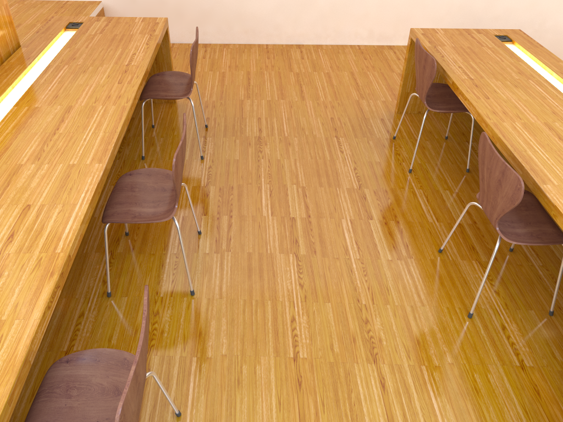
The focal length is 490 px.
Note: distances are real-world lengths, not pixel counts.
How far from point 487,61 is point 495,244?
1094 mm

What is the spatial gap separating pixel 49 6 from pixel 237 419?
3.98 metres

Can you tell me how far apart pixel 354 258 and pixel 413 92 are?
1683mm

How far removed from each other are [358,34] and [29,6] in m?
2.94

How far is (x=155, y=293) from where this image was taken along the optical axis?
2146 millimetres

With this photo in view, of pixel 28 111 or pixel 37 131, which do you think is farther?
pixel 28 111

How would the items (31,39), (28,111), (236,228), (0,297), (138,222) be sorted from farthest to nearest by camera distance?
(31,39)
(236,228)
(28,111)
(138,222)
(0,297)

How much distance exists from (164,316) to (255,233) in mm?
658

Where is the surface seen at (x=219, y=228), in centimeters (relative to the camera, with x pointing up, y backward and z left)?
(-9, -251, 32)

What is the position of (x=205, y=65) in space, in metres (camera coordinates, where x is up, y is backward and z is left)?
(1.27, -4.23, 0.66)

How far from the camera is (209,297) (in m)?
2.14

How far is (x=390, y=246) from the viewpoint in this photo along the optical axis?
7.98 feet

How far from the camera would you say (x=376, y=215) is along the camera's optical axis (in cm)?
263

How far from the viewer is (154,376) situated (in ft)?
4.77

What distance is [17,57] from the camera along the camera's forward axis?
266 cm

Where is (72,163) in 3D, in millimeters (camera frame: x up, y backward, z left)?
(180, -1849, 793)

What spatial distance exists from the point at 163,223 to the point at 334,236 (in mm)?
883

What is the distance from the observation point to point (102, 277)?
7.26 ft

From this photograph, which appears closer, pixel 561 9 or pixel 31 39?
pixel 31 39

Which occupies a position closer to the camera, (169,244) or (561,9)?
(169,244)

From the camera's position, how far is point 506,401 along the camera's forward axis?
1.78 metres

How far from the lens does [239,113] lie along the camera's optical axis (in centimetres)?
353

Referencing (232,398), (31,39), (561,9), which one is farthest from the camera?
(561,9)
